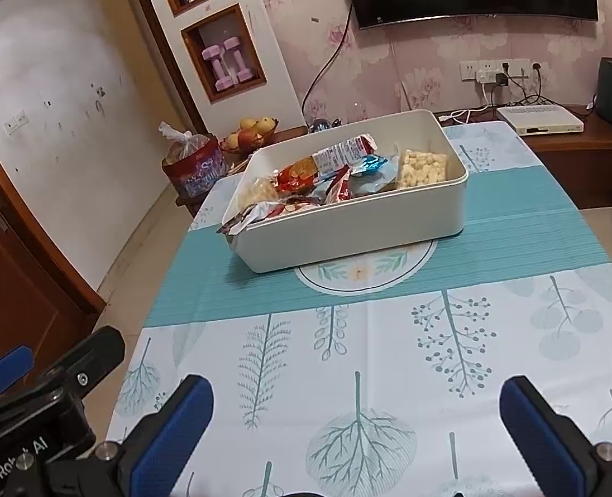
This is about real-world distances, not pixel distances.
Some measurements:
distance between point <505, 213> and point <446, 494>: 0.36 metres
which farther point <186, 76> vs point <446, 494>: Point <186, 76>
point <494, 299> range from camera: 0.32 metres
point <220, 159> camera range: 1.27 metres
